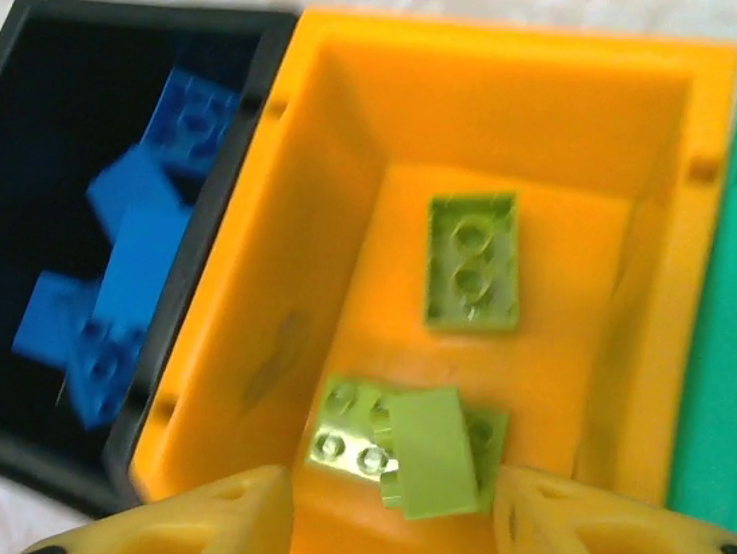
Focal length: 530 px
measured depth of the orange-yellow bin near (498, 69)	5.9in
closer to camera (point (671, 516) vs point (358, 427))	point (671, 516)
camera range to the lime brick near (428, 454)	6.4in
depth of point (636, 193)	7.3in
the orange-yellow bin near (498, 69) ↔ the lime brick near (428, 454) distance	4.5in
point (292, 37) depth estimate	6.4in
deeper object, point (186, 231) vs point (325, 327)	point (325, 327)
